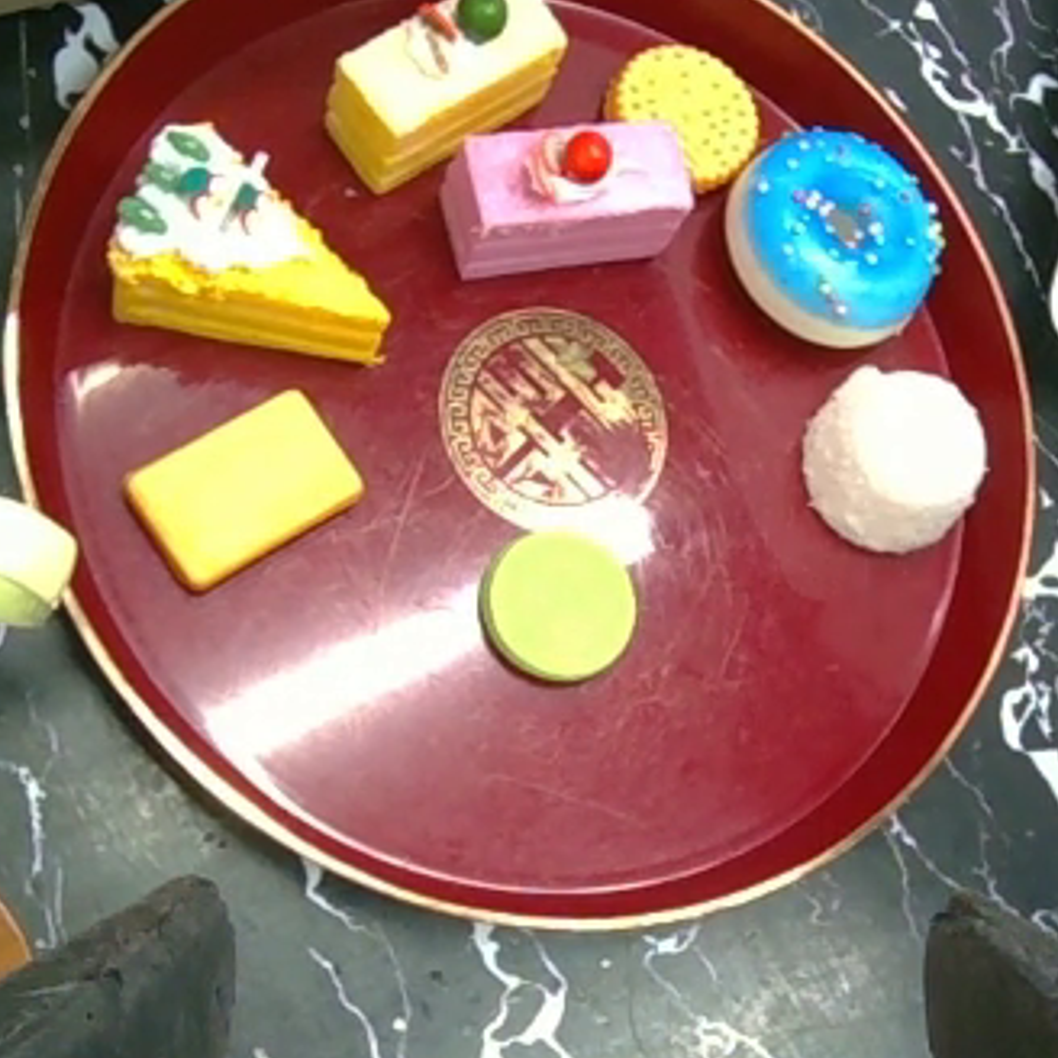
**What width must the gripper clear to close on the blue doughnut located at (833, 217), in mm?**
68mm

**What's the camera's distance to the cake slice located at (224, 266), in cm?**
35.6cm

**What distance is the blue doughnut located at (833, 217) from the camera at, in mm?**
423mm

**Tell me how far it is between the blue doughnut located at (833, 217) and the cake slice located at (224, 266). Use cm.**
18.4cm

